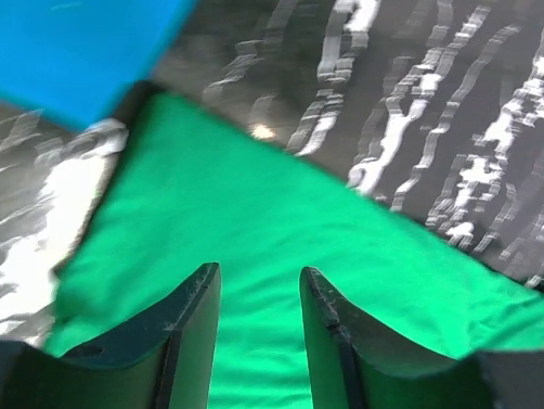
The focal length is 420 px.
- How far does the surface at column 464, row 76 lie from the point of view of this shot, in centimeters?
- 25.5 centimeters
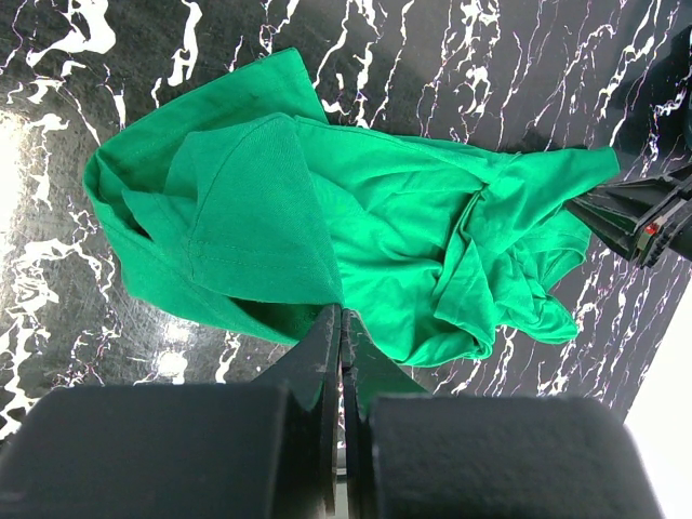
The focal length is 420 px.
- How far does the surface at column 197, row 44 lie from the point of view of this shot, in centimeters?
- 27.0 centimeters
